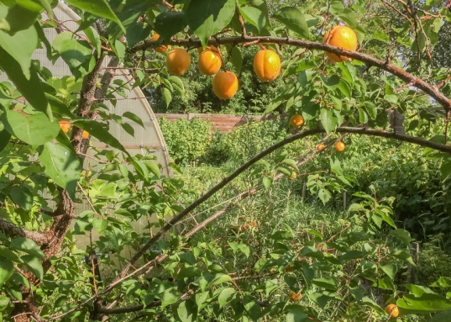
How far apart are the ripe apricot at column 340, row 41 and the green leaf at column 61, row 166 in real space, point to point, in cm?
42.6

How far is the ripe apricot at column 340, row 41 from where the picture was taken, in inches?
36.7

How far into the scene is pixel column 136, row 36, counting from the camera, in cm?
83.3

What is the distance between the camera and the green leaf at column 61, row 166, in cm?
74.1

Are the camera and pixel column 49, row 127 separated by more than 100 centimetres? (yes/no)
no

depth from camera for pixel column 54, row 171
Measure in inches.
28.9

